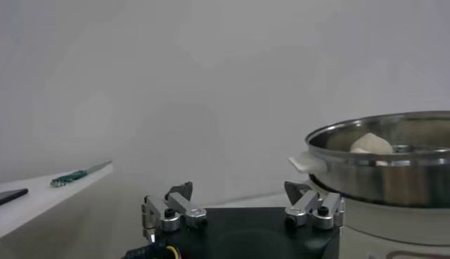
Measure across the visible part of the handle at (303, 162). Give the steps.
Physical span ≈ 6.0 cm
Endpoints: (290, 162), (324, 162)
Apparent span = 324 - 290 = 34 px
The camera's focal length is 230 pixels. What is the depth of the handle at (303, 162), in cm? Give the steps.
Distance from the camera = focal length · physical span / apparent span = 230 · 6.0 / 34 = 40.6 cm
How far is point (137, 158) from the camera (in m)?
0.70
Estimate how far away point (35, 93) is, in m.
0.65
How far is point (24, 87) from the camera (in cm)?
64.3
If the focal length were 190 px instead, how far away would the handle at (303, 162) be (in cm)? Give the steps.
Distance from the camera = focal length · physical span / apparent span = 190 · 6.0 / 34 = 33.5 cm
